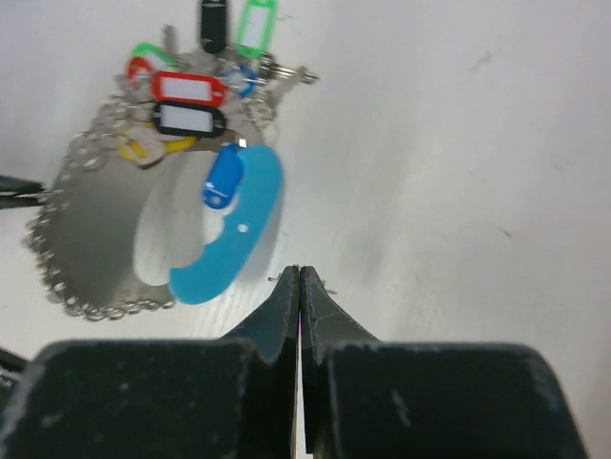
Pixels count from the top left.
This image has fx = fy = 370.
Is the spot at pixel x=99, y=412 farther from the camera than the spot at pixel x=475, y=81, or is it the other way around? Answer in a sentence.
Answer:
Between the spot at pixel x=99, y=412 and the spot at pixel x=475, y=81, the greater distance from the camera belongs to the spot at pixel x=475, y=81.
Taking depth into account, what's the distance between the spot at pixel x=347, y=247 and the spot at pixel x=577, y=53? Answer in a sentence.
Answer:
The estimated distance from the spot at pixel x=577, y=53 to the spot at pixel x=347, y=247 is 18.7cm.
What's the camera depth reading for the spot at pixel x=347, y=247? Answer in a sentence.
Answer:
Looking through the camera, the spot at pixel x=347, y=247 is about 25.2cm away.
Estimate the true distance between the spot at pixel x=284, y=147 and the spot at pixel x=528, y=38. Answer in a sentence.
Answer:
The real-world distance between the spot at pixel x=284, y=147 and the spot at pixel x=528, y=38 is approximately 17.0cm.
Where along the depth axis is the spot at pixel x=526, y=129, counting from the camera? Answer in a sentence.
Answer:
The spot at pixel x=526, y=129 has a depth from the camera of 23.4cm.
